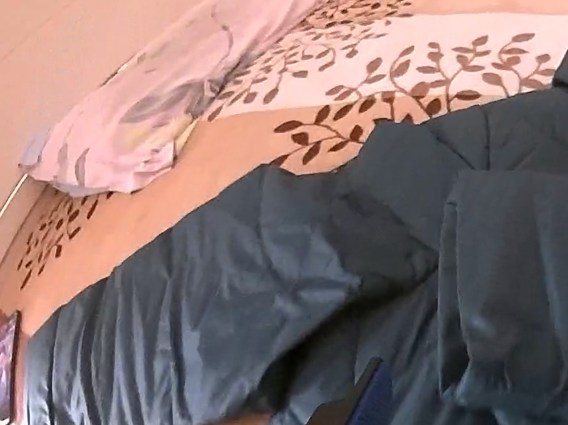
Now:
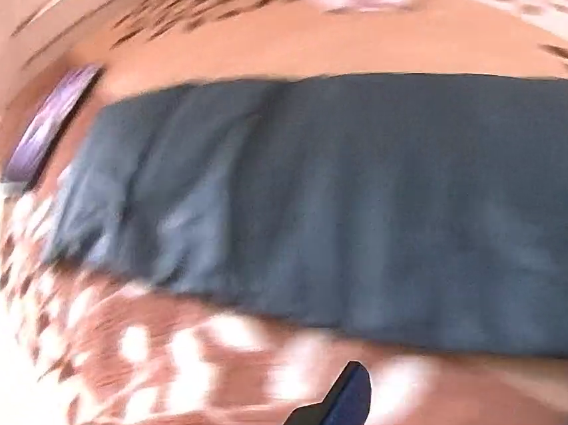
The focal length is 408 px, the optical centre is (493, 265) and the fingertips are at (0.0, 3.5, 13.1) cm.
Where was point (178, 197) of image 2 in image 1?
[70, 390]
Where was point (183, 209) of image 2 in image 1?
[73, 397]
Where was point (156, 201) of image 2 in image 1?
[62, 398]
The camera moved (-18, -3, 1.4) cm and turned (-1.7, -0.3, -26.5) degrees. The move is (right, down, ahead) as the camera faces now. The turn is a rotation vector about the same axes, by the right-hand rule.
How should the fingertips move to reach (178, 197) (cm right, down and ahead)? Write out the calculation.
Match in image 1: (70, 390)
Lens distortion: too large to triangulate
Estimated depth ≈ 15.7 cm
Right of the camera ≈ -15.8 cm
Down from the camera ≈ -3.4 cm
From the fingertips = (right, down, depth) - fingertips = (-15.8, -3.4, 15.7) - (0.0, 3.5, 13.1) = (-15.8, -6.9, 2.6) cm
Between the fingers? no
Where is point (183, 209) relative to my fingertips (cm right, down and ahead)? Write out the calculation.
Match in image 1: (73, 397)
Lens distortion: too large to triangulate
Estimated depth ≈ 15.5 cm
Right of the camera ≈ -15.1 cm
Down from the camera ≈ -2.7 cm
From the fingertips = (right, down, depth) - fingertips = (-15.1, -2.7, 15.5) - (0.0, 3.5, 13.1) = (-15.1, -6.2, 2.4) cm
Between the fingers? no
